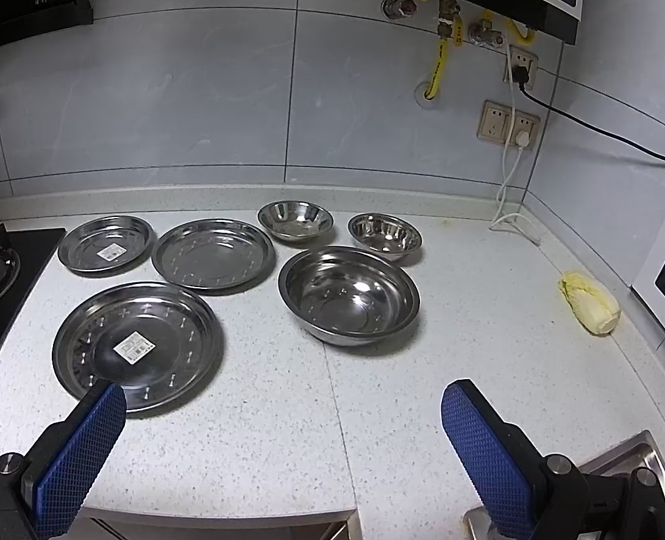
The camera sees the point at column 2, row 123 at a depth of 469 millimeters.
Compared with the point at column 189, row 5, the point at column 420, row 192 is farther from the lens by 315 millimeters.
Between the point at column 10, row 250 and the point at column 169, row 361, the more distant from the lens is the point at column 10, row 250.
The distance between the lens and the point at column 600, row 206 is 600 millimeters.
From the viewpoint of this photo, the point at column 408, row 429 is 372 millimeters away.
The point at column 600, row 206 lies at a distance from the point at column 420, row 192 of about 395 millimeters.
